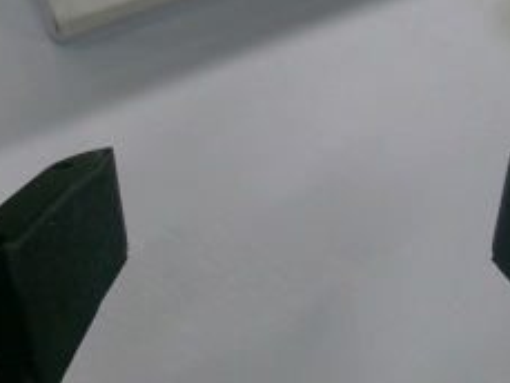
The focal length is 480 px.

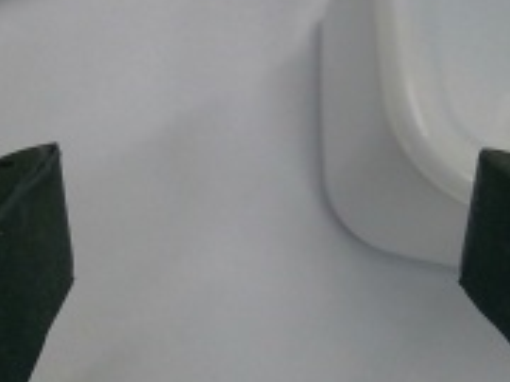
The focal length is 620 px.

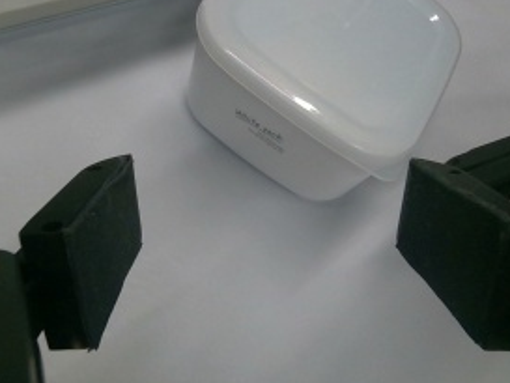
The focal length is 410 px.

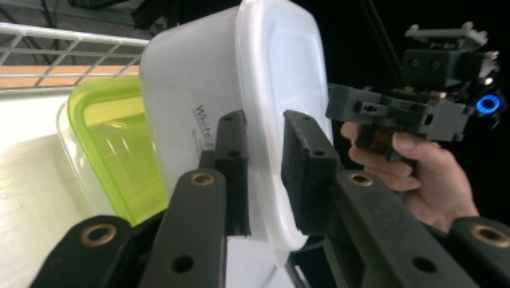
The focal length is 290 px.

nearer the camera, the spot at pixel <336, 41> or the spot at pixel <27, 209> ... The spot at pixel <27, 209>
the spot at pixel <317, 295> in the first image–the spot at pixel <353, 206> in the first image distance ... 4 cm
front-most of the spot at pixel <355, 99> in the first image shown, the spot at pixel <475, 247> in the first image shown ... The spot at pixel <475, 247> in the first image shown
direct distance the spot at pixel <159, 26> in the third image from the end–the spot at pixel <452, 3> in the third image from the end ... 10 cm
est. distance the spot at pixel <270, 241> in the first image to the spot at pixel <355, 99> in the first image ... 8 cm
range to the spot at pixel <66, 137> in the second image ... 19 cm
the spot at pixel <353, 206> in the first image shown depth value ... 20 cm
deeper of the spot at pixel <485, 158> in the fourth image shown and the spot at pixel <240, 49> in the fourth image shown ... The spot at pixel <485, 158> in the fourth image shown
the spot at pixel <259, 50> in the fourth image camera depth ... 11 cm
